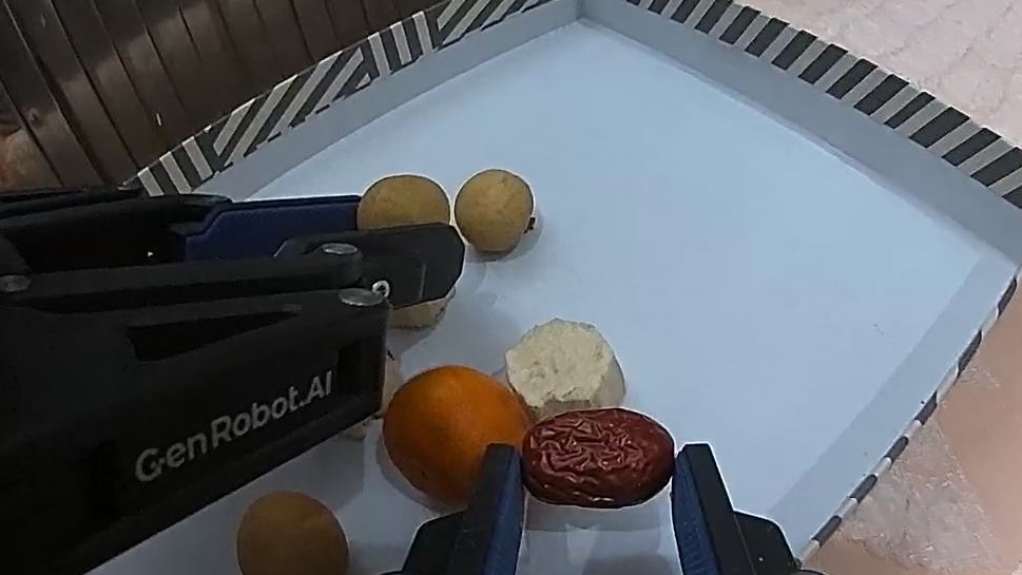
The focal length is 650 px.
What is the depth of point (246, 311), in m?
0.08
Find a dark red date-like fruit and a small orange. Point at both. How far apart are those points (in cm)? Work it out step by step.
Dark red date-like fruit: at (601, 459), depth ≈ 11.7 cm
Small orange: at (443, 417), depth ≈ 13.0 cm
Offset in the image plane ≈ 3.2 cm
Depth offset = 13.0 - 11.7 = 1.3 cm
Distance = sqrt(offset in the image plane^2 + depth offset^2) = sqrt(3.2^2 + 1.3^2) = 3.5 cm
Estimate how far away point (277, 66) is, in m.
0.35
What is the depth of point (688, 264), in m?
0.19
